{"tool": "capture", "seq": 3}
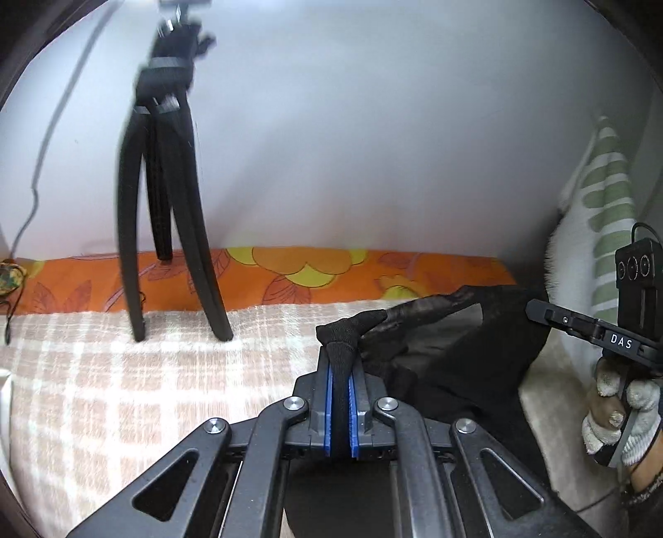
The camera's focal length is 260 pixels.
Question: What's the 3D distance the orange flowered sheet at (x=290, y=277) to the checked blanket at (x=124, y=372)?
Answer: The segment joining the orange flowered sheet at (x=290, y=277) and the checked blanket at (x=124, y=372) has a length of 19.1 cm.

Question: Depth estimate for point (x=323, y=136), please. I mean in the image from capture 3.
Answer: The image puts point (x=323, y=136) at a depth of 19.4 cm.

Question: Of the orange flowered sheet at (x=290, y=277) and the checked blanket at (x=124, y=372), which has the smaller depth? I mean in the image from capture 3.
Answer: Of the orange flowered sheet at (x=290, y=277) and the checked blanket at (x=124, y=372), nearest the camera position is the checked blanket.

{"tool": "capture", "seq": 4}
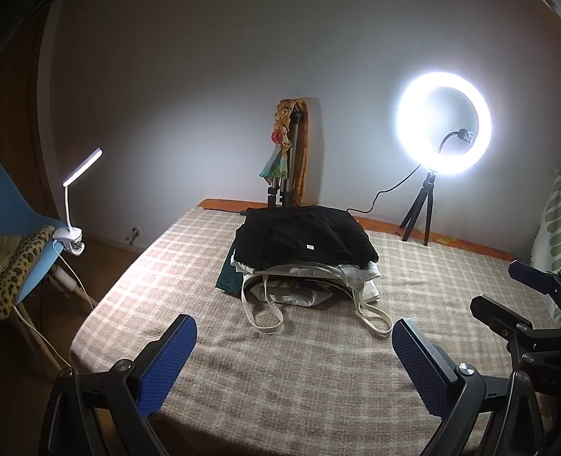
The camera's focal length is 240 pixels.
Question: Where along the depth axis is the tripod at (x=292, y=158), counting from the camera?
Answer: Relative to the camera, the tripod at (x=292, y=158) sits at a depth of 65.7 cm.

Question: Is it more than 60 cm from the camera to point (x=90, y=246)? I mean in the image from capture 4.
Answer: Yep

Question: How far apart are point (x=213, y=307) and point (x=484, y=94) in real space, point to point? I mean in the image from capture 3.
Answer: The distance of point (x=213, y=307) from point (x=484, y=94) is about 32.0 cm.

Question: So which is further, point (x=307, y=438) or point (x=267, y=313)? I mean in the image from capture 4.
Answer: When point (x=307, y=438) and point (x=267, y=313) are compared by camera distance, the farther is point (x=267, y=313).

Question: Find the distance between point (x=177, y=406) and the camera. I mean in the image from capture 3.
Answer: Seen from the camera, point (x=177, y=406) lies at a depth of 15.1 cm.

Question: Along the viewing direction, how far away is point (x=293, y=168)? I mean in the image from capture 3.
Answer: Point (x=293, y=168) lies at roughly 21.3 cm from the camera.

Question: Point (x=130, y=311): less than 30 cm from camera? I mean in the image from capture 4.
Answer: Nope

